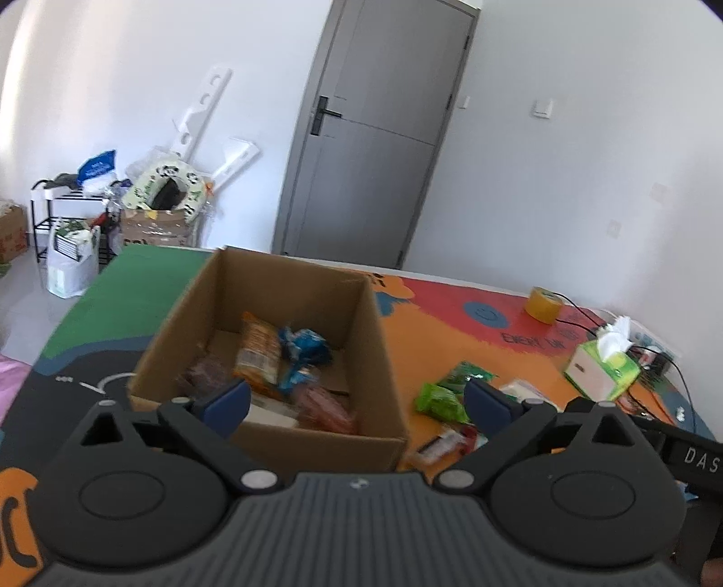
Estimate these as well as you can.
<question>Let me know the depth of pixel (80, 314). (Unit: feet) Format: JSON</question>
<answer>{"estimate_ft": 1.0}</answer>
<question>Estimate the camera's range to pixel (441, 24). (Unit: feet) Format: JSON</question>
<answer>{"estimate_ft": 4.9}</answer>
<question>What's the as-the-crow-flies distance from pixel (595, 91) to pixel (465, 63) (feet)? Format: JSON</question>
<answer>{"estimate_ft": 3.7}</answer>
